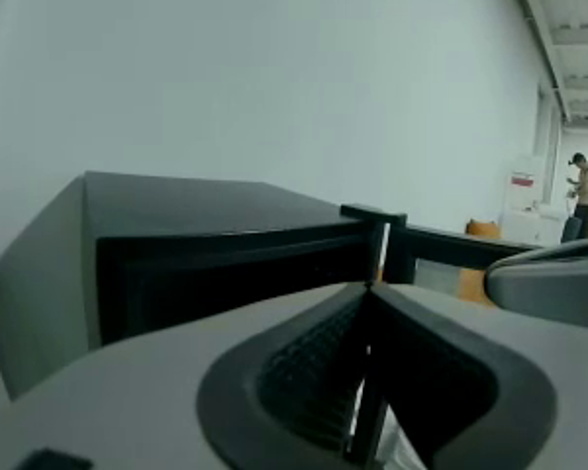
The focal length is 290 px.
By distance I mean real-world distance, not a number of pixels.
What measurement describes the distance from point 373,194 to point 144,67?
0.78 metres

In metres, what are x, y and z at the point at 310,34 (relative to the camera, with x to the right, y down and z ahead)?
(0.024, -0.500, 0.634)

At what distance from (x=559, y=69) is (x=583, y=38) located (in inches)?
30.99

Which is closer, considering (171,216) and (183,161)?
(171,216)

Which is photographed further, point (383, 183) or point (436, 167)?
point (436, 167)

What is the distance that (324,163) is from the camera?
808 mm

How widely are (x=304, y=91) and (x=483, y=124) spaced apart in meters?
1.40

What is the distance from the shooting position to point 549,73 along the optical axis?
2.71m

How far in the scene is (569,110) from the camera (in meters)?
3.13

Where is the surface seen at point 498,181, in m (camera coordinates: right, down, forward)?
(1.538, -0.332, 1.892)

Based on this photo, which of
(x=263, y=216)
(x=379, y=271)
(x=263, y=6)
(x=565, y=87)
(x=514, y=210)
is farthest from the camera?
(x=565, y=87)

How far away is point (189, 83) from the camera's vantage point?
0.53m

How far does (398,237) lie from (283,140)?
1.359 feet

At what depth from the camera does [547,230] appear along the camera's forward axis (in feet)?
7.26

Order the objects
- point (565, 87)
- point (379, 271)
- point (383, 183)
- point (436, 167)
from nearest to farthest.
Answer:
point (379, 271) < point (383, 183) < point (436, 167) < point (565, 87)

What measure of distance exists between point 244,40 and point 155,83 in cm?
21.2

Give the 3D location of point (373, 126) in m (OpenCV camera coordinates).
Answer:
(0.252, -0.346, 0.887)

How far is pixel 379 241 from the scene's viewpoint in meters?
0.44

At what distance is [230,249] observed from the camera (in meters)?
0.30

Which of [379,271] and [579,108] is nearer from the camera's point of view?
[379,271]

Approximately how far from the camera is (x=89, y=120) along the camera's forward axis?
454mm

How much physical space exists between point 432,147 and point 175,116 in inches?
41.14

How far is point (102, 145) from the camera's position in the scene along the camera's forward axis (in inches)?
19.05
